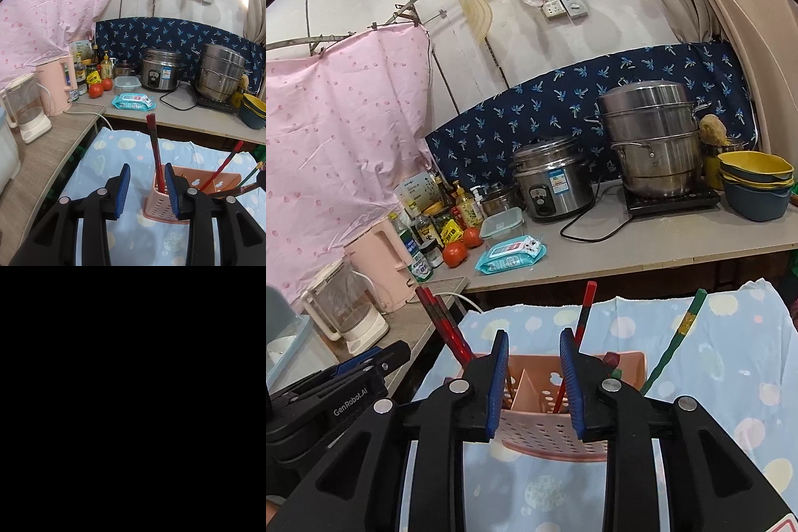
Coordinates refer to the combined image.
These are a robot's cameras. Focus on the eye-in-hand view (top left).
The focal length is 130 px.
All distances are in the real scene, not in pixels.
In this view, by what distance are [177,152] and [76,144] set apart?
0.342 m

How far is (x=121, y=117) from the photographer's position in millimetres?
570

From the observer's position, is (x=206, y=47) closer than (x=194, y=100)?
Yes

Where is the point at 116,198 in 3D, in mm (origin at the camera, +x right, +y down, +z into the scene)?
(-11, 41, 74)

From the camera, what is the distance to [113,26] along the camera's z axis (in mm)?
786

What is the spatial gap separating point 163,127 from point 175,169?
1.214 feet

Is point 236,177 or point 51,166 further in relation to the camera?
point 51,166

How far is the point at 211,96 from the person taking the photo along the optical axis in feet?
2.037

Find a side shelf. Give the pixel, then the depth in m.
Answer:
[40,156], 0.341 m

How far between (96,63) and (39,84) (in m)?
0.520

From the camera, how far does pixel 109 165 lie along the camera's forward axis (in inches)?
14.91

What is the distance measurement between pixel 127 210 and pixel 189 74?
1.051 m

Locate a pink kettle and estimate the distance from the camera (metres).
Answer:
[55,88], 0.453 metres

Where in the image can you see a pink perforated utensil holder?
(159,206)

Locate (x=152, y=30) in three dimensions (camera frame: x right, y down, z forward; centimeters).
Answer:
(11.9, -76.4, 74.6)

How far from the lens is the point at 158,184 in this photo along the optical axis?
207 mm

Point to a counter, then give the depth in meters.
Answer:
(189,120), 0.552 meters

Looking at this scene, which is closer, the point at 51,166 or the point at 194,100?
the point at 51,166

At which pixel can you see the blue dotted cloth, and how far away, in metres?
(113, 164), 0.382 metres

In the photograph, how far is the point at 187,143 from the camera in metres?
0.470

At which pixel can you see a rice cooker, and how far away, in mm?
[161, 68], 669 mm

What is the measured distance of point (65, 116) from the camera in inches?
20.16

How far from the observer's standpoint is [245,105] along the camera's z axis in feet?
1.691
